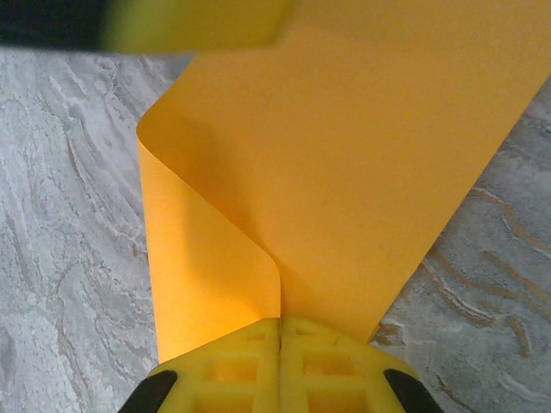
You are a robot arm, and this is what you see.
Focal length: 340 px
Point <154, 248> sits 0.121m from the camera.
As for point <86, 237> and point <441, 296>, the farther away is point <86, 237>.
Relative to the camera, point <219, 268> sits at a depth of 0.106m.
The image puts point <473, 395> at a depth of 0.075m.
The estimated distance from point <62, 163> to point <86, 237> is 0.039m.
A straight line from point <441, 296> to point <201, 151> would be 0.083m long.
